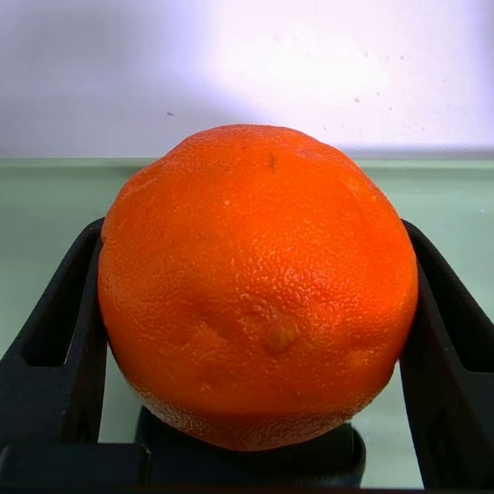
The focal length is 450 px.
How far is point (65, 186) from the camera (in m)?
0.167
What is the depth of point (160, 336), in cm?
8.0
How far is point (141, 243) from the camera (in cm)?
8.3
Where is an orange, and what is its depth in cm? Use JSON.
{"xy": [256, 289], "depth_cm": 7.4}
